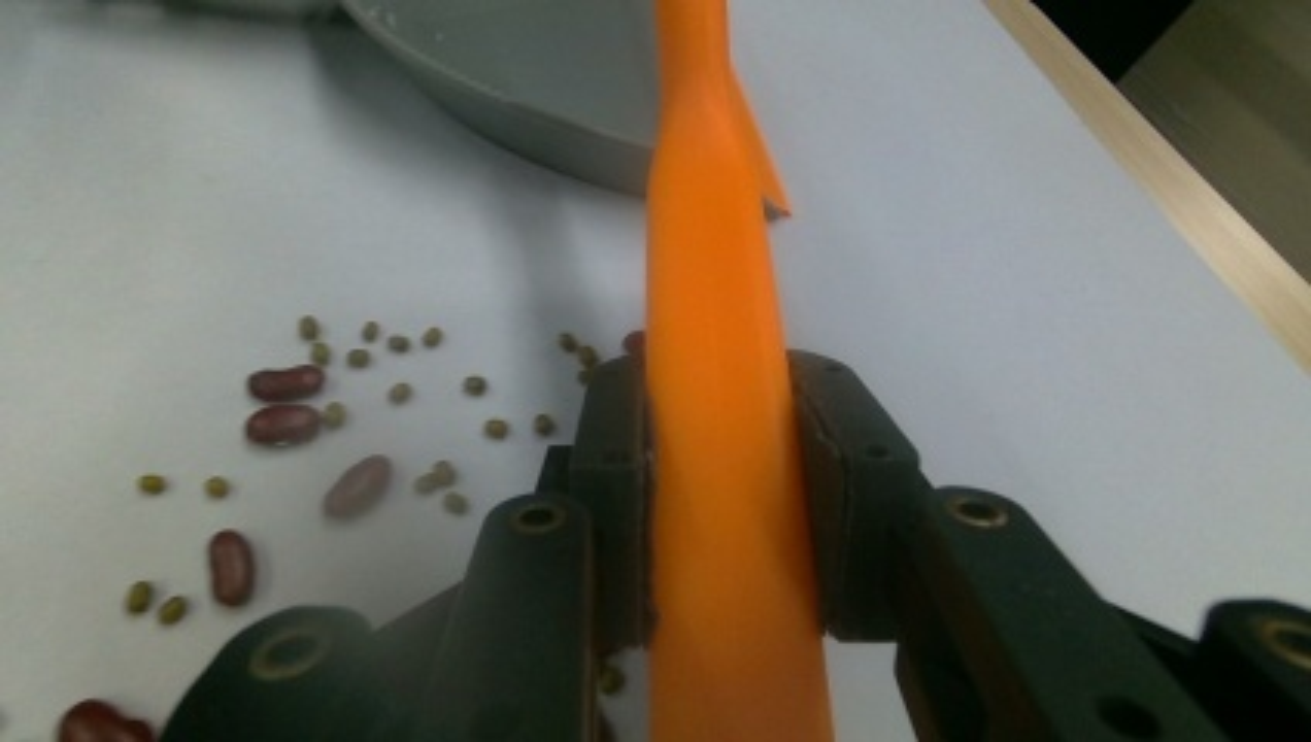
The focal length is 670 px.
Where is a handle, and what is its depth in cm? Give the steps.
Position in the image: (718, 384)
Edge pixels: (648, 377), (790, 367)
Span in the image = √((790 - 648)² + (377 - 367)²) = 142 px
True span ≈ 2.0 cm
Distance = focal length × true span / span in the image = 670 × 2.0 / 142 = 9.4 cm
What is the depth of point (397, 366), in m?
0.16
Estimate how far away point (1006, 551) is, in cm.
6.2
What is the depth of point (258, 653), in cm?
5.6
